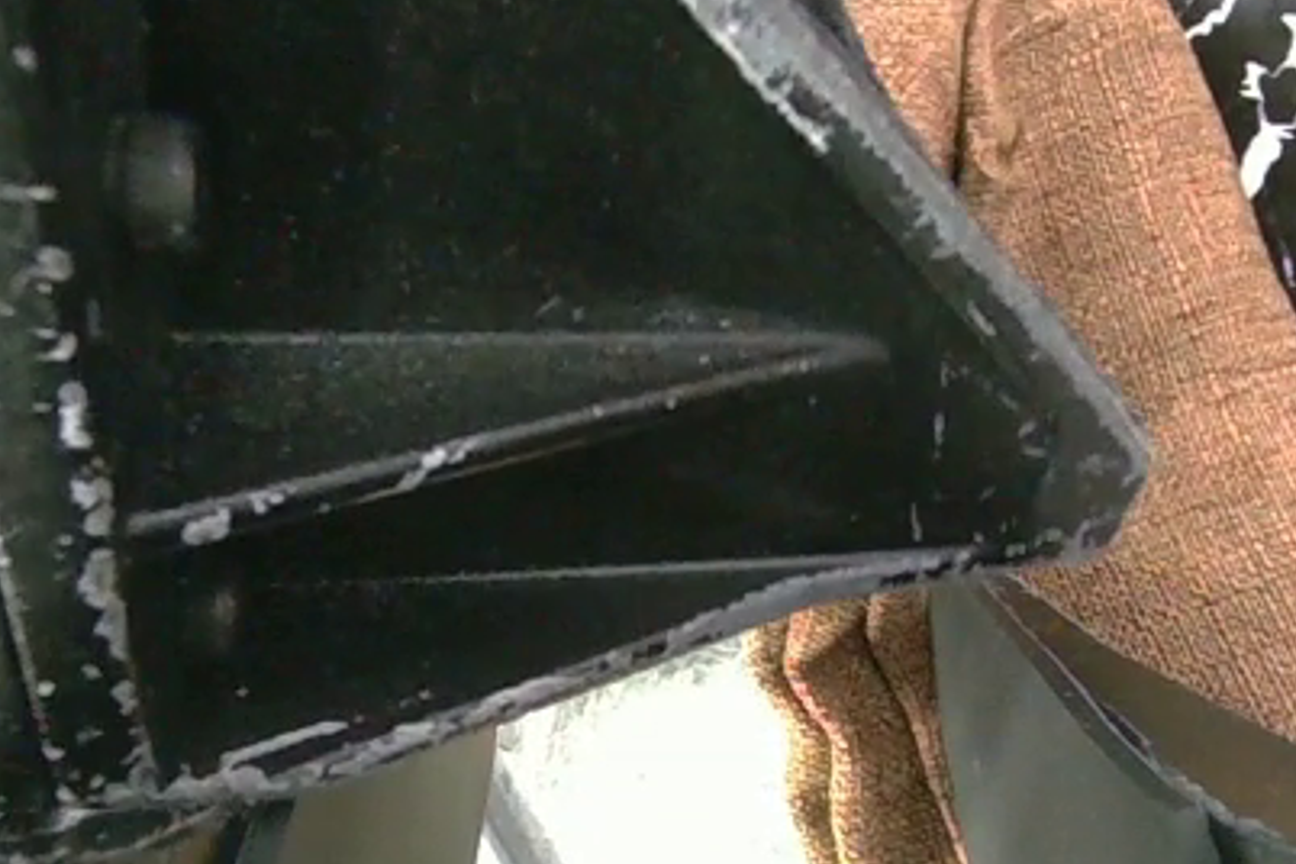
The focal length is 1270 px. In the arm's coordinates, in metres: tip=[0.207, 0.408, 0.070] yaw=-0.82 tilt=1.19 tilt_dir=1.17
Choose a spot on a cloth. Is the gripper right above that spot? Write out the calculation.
Cloth: at (1020, 30)
Spot straight below the gripper: (982, 579)
Error right in the image: about 0.032 m
Error up in the image: about 0.065 m
Image right, in the arm's axes = (cos(yaw), sin(yaw)) = (cos(-0.82), sin(-0.82)) = (0.682, -0.731)
Image up, in the arm's axes = (-sin(yaw), cos(yaw)) = (0.731, 0.682)
Move = error right * image right + error up * image up = 0.032 * (0.682, -0.731) + 0.065 * (0.731, 0.682) = (0.069, 0.021) m
Target = tip + move = (0.207, 0.408) + (0.069, 0.021) = (0.276, 0.429) m
Distance to move = sqrt(0.069^2 + 0.021^2) = 0.072 m
Lined up (within 0.02 m)? 0.072 >= 0.02, so no
